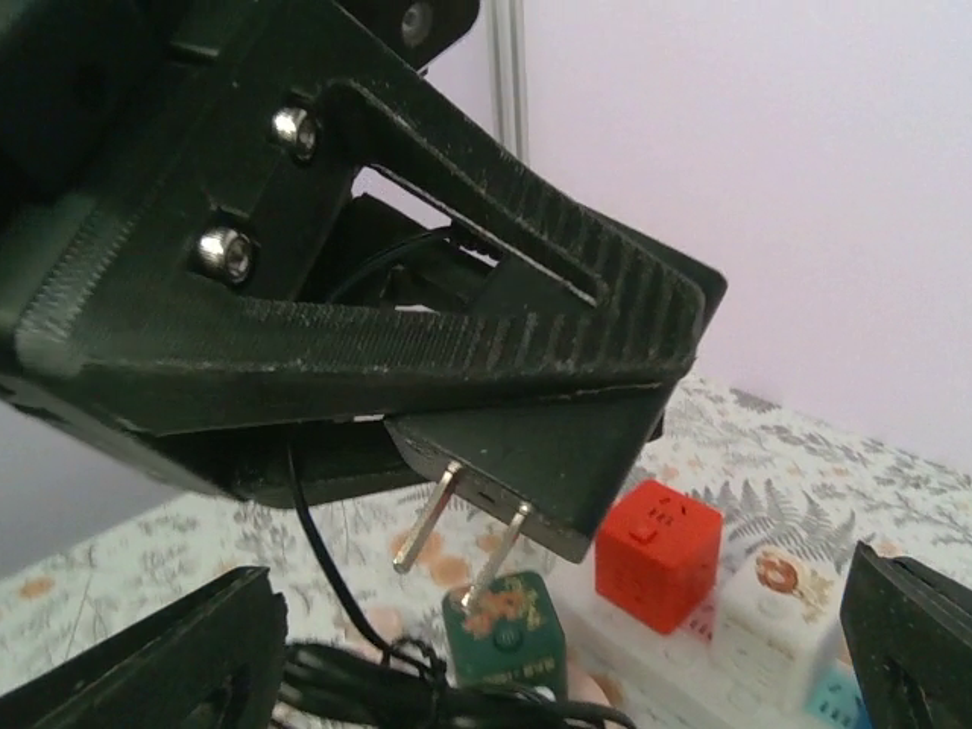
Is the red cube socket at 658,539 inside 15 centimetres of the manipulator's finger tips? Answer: no
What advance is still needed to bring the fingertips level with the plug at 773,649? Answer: 17.0 centimetres
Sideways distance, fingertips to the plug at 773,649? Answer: 10.0 centimetres right
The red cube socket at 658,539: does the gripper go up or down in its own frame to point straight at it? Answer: down
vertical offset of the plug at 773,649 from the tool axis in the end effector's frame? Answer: 19.9 centimetres down
